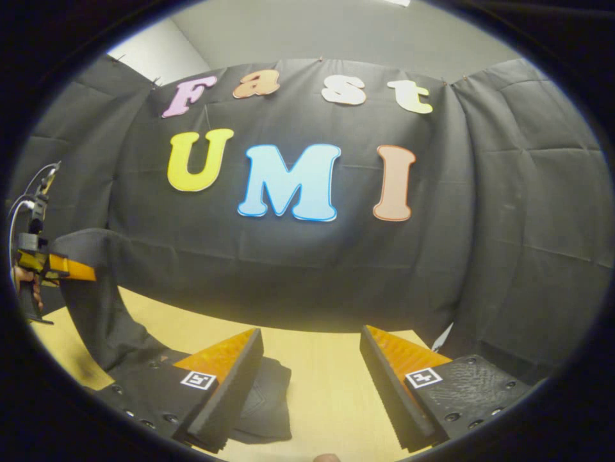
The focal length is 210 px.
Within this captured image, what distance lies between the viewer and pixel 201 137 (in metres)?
0.664

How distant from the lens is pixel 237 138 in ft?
2.121

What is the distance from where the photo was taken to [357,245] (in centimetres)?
64.5

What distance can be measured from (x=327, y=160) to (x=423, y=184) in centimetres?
31.0

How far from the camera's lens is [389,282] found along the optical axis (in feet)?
2.112

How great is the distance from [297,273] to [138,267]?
77.1 centimetres

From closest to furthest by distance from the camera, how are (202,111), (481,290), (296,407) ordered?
(296,407) < (481,290) < (202,111)

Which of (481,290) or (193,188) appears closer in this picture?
(481,290)

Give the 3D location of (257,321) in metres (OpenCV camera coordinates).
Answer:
(-0.190, 0.384, 0.721)

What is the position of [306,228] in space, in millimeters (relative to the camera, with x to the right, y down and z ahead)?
(-2, -11, 654)

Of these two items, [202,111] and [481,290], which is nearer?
[481,290]

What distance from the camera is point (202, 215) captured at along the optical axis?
0.696 m

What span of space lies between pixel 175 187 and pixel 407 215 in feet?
2.747

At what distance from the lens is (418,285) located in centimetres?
62.4

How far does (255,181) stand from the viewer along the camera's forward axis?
0.658m

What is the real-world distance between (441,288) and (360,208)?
417 mm

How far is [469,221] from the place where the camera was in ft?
1.758

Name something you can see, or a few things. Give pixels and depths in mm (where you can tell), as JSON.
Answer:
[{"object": "counter", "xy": [325, 385], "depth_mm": 321}, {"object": "jeans", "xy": [100, 301]}]
